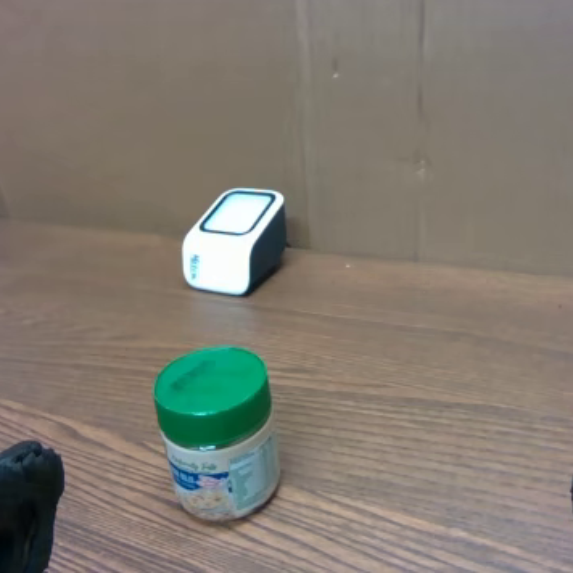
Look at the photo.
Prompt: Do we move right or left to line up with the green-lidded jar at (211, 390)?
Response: left

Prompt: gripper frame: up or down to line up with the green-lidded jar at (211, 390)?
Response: Down.

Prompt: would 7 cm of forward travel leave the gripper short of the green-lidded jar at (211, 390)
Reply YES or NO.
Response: YES.

